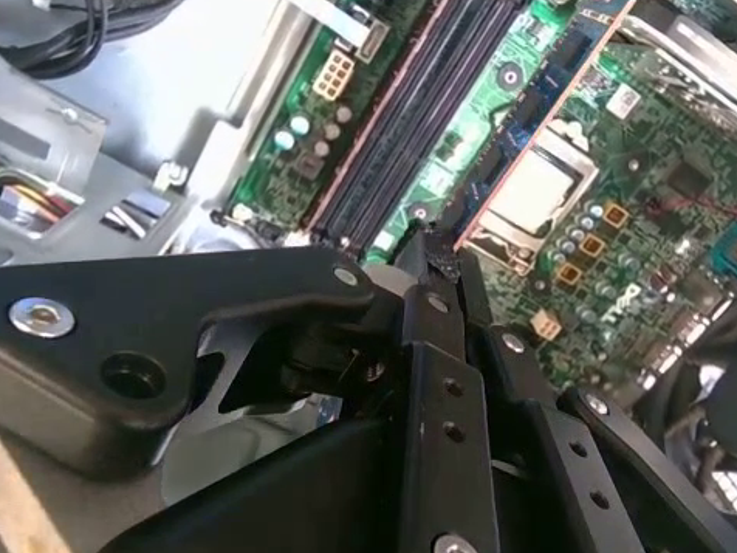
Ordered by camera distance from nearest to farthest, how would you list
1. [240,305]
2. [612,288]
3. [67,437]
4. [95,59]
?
[67,437], [240,305], [95,59], [612,288]

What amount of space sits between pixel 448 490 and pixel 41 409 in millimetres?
45

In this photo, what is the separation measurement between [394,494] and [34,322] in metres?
0.045

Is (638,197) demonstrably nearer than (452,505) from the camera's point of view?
No

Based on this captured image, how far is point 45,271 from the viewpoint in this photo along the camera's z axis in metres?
0.079

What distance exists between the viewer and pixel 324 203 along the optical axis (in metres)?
0.280

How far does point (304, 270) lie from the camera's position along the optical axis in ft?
0.355

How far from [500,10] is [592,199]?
0.100 metres

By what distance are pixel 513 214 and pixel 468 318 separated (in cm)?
17.5

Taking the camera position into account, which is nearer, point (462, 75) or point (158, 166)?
point (462, 75)

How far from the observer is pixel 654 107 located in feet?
0.914

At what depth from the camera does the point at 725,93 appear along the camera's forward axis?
20.6cm

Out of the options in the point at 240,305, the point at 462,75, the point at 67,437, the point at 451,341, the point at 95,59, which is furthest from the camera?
the point at 95,59

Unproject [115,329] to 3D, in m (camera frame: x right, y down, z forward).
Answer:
(-0.030, 0.006, 0.076)

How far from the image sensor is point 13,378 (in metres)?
0.065

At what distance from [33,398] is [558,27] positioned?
0.261 metres

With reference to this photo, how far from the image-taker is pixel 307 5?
247mm

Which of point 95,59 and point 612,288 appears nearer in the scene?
point 95,59

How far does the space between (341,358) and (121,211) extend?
0.201 meters

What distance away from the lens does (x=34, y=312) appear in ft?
0.237

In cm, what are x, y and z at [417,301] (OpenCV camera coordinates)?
(1.0, 0.5, 12.1)

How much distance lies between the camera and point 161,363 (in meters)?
0.074

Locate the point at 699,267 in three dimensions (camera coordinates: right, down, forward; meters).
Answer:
(0.176, -0.005, 0.313)
